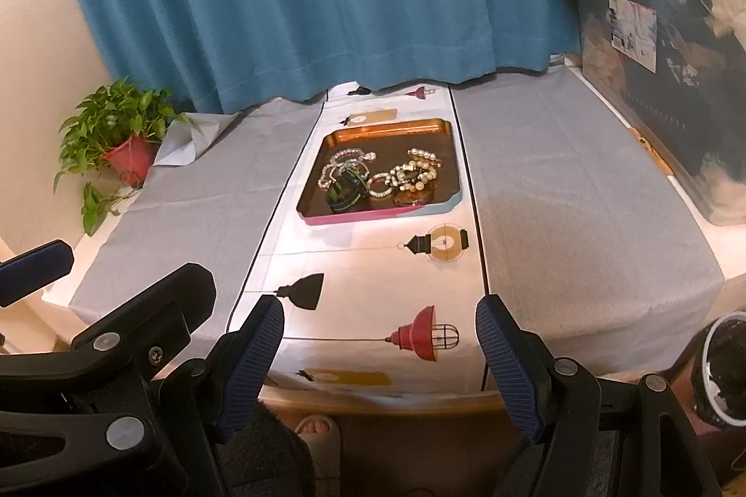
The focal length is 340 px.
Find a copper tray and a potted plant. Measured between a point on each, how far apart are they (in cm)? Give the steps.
Copper tray: pixel (390, 140), depth ≈ 64.3 cm
Potted plant: pixel (118, 128), depth ≈ 66.9 cm
Offset in the image plane ≈ 70.0 cm
Depth offset = 66.9 - 64.3 = 2.6 cm
Straight-line distance = √(offset in the image plane² + depth offset²) = √(70.0² + 2.6²) = 70.0 cm
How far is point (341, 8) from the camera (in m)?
0.69
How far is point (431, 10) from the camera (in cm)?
63.2
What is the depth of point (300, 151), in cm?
68.5
